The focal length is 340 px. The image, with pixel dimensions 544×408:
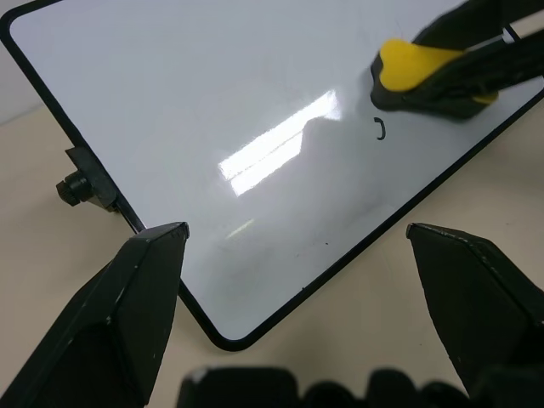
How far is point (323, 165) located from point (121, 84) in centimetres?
11.1

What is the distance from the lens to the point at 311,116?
0.18m

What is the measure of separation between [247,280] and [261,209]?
35mm

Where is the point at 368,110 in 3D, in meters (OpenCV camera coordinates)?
(0.056, -0.055, 0.193)

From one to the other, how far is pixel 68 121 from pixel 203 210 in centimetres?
7.7

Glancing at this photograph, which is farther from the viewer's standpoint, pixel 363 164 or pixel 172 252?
pixel 363 164

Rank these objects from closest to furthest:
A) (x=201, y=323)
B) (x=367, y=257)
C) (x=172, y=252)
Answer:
(x=172, y=252) < (x=201, y=323) < (x=367, y=257)

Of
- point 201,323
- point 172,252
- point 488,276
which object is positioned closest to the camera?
point 488,276

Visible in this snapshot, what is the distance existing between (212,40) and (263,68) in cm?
3.2

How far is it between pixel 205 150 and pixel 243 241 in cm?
4.9

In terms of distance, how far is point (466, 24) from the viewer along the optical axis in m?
0.17

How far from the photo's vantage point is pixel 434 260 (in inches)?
3.60

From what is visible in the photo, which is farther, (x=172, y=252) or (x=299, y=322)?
(x=299, y=322)

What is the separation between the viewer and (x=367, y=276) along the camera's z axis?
0.17 meters

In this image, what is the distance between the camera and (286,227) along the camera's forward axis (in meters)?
0.17

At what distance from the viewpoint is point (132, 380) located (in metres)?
0.07

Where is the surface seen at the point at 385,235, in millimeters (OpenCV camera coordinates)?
(61, 16, 178)

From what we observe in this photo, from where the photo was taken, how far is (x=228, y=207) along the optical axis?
165 mm

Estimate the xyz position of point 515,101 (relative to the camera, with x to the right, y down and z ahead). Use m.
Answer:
(0.164, -0.070, 0.221)

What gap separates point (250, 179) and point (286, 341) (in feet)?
0.26

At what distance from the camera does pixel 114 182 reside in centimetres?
15.7

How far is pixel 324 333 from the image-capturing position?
15.9cm
